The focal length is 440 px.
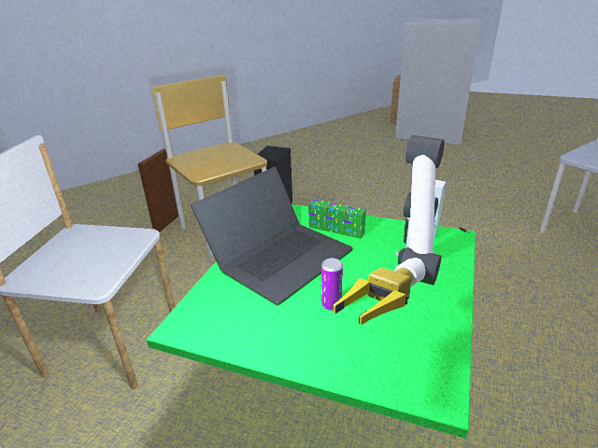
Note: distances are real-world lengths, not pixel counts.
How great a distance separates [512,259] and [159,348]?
1922 mm

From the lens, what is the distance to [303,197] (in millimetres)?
2978

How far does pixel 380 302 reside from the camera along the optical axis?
0.81 metres

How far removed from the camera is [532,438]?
144.3cm

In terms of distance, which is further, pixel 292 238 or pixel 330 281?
pixel 292 238

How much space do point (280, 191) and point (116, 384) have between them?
3.270 feet

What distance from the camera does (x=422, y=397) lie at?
2.932 ft

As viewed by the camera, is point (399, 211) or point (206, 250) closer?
point (206, 250)

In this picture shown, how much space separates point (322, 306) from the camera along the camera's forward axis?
1.13 m

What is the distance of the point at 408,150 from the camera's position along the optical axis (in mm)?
1052

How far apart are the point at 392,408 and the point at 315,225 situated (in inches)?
27.88

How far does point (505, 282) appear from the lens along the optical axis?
2.14 metres

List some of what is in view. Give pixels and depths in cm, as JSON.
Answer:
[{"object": "can", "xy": [331, 283], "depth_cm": 107.2}, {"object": "laptop", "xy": [263, 238], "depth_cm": 137.8}, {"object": "box", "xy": [336, 218], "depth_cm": 141.4}]

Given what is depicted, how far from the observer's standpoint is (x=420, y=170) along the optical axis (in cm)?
103.0

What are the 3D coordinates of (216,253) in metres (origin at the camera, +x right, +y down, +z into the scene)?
(-0.240, 0.085, 1.262)

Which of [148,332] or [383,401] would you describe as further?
[148,332]

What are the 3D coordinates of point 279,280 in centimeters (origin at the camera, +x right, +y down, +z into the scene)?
(-5.4, 15.8, 121.8)

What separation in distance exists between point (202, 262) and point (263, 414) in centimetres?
101.4
